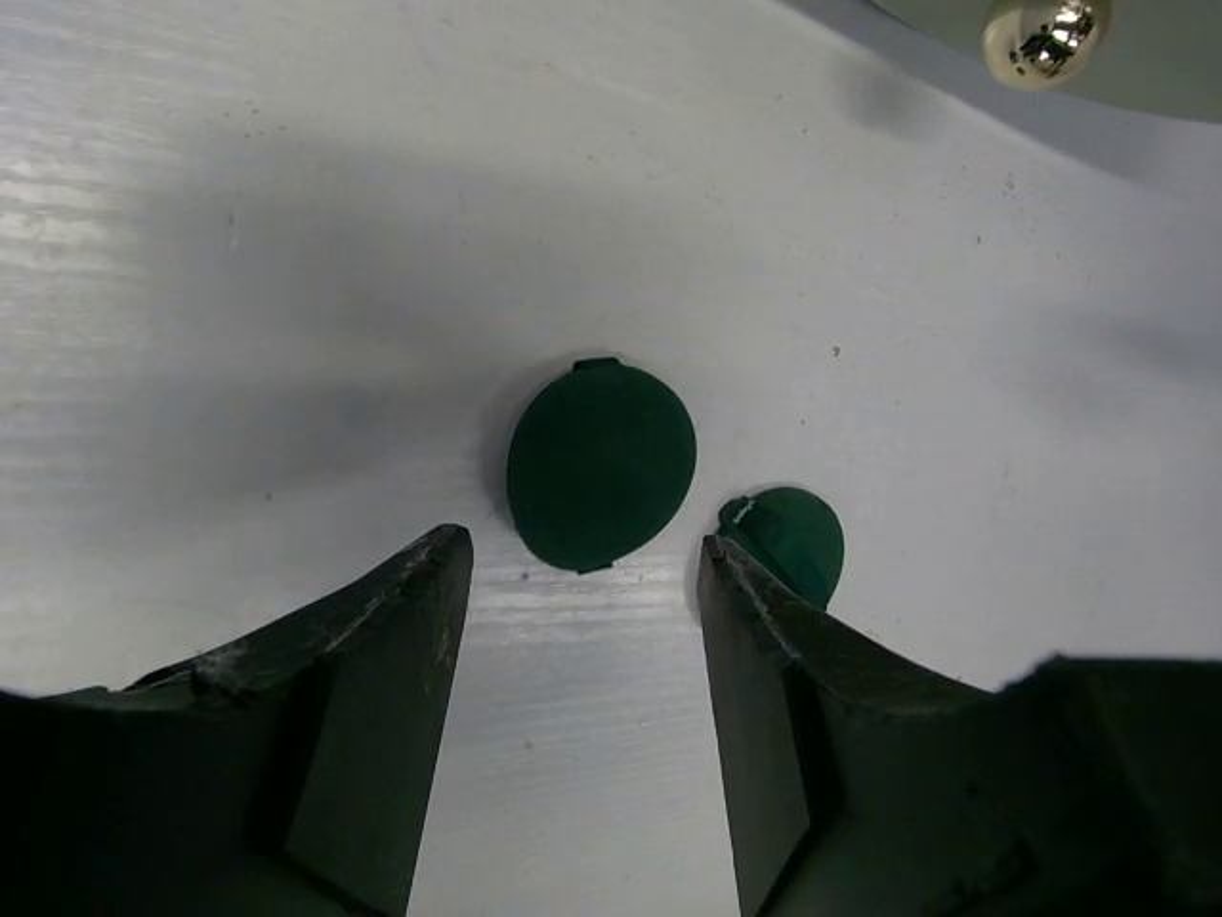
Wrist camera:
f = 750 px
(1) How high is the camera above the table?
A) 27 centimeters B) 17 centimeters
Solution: B
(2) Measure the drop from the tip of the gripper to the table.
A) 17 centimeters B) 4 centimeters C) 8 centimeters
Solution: B
